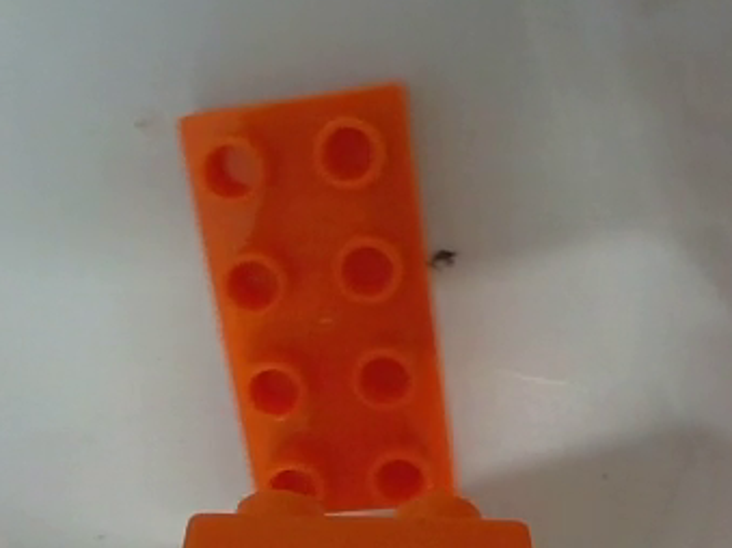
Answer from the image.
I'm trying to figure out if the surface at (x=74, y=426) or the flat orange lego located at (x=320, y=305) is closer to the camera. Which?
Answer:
Should be the flat orange lego located at (x=320, y=305).
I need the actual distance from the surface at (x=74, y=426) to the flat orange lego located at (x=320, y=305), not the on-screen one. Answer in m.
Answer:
Best guess: 0.053 meters.
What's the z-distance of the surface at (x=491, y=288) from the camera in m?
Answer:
Depth: 0.127 meters.
